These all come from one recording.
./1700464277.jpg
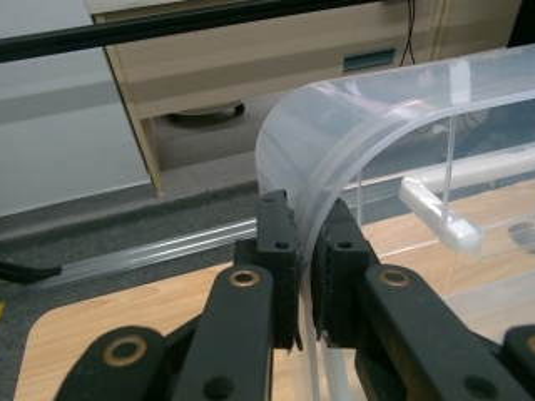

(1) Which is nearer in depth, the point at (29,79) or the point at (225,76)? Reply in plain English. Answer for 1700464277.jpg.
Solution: The point at (29,79), it seems.
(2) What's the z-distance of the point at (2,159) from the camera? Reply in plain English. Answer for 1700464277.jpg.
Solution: I'd estimate 1.17m.
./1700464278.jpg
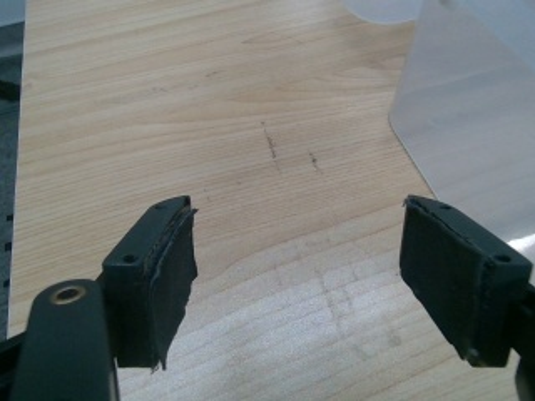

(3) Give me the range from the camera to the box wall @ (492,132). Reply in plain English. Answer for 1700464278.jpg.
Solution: Estimated at 0.15m.
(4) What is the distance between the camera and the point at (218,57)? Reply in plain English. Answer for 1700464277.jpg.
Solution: It's roughly 1.22m from the lens.
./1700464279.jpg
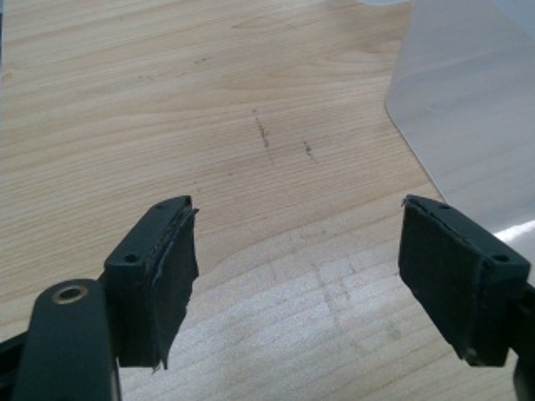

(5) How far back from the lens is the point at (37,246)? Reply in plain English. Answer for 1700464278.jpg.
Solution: Around 0.19m.
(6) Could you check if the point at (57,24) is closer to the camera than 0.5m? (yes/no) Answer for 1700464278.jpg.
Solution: Yes.
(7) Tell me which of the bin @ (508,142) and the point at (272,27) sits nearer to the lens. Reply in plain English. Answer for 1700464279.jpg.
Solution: The bin @ (508,142), it seems.
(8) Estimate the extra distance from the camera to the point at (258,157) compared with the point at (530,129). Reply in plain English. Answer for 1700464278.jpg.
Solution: Roughly 0.08m farther from the camera.
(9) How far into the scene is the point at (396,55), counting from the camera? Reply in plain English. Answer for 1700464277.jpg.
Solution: It's 1.43m away.
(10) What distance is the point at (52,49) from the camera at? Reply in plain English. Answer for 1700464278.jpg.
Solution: I'd estimate 0.27m.
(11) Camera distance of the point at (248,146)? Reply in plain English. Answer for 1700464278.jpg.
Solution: The camera is 0.22m from the point at (248,146).
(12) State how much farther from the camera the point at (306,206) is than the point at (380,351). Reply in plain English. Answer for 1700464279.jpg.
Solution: My estimate is 0.03m.
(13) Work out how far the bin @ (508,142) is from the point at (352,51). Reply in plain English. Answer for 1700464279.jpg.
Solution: My estimate is 0.13m.
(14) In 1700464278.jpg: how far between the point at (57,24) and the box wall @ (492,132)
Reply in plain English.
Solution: They're about 0.32m apart.
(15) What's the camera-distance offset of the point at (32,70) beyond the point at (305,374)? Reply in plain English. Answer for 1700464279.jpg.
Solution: Close to 0.10m.
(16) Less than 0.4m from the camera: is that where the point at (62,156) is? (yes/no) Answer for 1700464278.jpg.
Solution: Yes.
